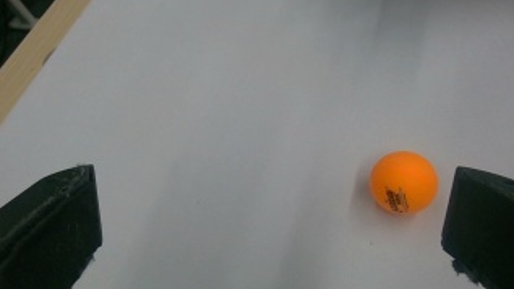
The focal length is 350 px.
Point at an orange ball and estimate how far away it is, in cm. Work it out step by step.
Location: (402, 181)
Opposite edges: (403, 151), (403, 213)
Size in the image = 213 - 151 = 62 px
Physical size ≈ 3.8 cm
Distance from the camera = focal length × physical size / size in the image = 350 × 3.8 / 62 = 21.5 cm
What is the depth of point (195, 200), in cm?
27.7
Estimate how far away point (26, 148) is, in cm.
34.6
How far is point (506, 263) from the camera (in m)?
0.073
